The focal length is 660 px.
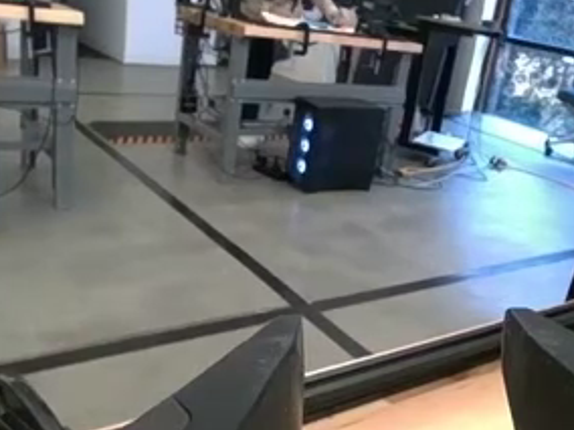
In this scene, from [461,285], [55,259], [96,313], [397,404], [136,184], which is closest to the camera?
[397,404]

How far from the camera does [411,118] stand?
4180 millimetres

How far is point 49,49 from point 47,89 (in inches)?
6.68

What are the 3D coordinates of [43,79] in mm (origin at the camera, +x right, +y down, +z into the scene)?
(-962, -538, 2692)

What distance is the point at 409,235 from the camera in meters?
3.138

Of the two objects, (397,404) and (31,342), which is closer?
(397,404)

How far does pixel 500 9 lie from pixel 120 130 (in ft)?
9.588

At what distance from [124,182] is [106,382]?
1680mm

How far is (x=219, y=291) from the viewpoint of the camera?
2.346m

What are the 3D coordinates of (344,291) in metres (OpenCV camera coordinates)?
(0.222, 0.290, 2.465)

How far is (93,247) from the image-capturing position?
2.571 metres

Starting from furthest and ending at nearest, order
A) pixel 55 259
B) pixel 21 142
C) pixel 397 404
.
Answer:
pixel 21 142 → pixel 55 259 → pixel 397 404

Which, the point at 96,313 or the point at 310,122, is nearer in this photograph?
the point at 96,313

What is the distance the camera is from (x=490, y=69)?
5126 mm

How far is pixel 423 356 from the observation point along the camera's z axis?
18.09 inches

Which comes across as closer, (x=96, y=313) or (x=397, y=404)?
(x=397, y=404)

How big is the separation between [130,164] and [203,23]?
0.844 meters

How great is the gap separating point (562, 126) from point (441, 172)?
1.226m

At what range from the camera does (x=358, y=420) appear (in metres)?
0.407

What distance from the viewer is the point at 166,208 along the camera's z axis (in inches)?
120.20

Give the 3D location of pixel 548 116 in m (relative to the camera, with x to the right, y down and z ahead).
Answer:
(1.983, -0.750, 4.813)

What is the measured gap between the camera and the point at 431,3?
12.985 ft

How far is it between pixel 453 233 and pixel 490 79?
2.358 metres
